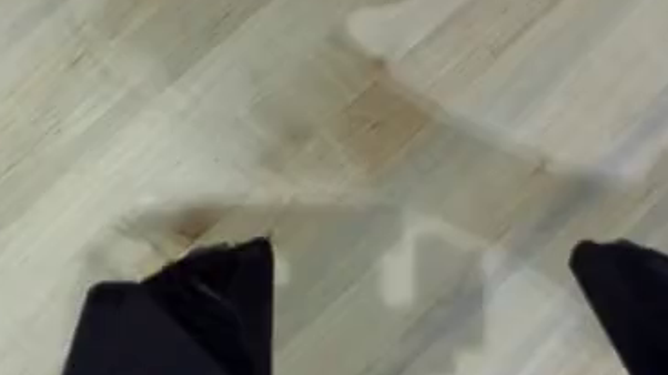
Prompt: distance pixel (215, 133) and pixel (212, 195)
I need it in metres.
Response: 0.042 metres

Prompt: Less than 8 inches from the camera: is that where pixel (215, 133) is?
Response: no

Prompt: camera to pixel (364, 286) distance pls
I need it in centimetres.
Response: 44.5 centimetres

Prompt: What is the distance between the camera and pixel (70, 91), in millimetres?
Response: 437 millimetres

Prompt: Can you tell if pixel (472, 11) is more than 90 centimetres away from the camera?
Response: no

